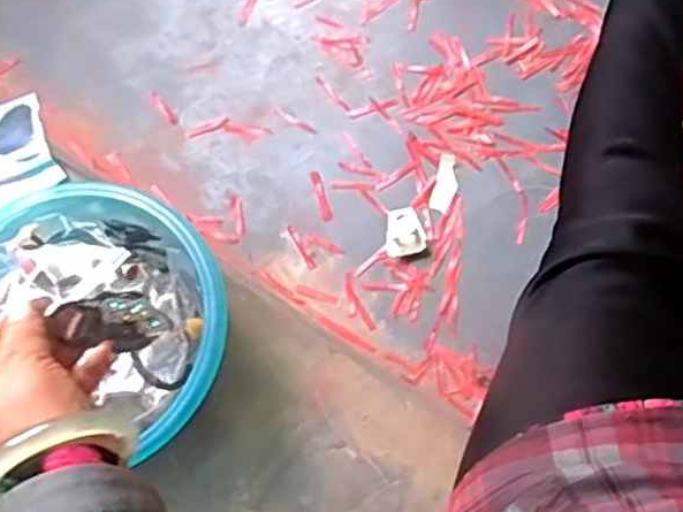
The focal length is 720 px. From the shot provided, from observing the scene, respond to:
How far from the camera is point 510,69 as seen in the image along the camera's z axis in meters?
0.857

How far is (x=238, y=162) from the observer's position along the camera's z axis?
914 mm

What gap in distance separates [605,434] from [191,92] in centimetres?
68.7

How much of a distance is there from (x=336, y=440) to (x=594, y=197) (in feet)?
0.986

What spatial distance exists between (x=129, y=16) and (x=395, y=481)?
701 millimetres

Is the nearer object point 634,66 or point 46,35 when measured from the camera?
point 634,66

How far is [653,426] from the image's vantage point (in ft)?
1.500

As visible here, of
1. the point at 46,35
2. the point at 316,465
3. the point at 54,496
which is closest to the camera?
the point at 54,496

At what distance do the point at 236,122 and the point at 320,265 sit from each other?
0.212 meters

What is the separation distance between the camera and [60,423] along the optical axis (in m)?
0.423

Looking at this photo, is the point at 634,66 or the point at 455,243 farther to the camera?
the point at 455,243

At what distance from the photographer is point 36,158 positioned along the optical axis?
734mm

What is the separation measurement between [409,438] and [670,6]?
501 mm

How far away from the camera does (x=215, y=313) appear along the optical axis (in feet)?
1.907

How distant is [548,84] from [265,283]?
405 millimetres

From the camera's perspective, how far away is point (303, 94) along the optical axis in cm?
92.0

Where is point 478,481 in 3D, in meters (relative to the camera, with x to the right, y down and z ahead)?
(0.092, 0.152, 0.469)

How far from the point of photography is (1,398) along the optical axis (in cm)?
42.5

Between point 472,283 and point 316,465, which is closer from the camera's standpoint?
point 316,465

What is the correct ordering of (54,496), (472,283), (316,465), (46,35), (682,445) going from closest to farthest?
1. (54,496)
2. (682,445)
3. (316,465)
4. (472,283)
5. (46,35)

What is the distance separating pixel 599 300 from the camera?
52.3 centimetres

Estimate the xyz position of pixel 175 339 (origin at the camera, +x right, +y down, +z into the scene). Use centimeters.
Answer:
(-11.7, 6.6, 60.0)

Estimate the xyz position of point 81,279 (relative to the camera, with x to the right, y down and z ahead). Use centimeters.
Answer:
(-18.3, 1.9, 60.9)
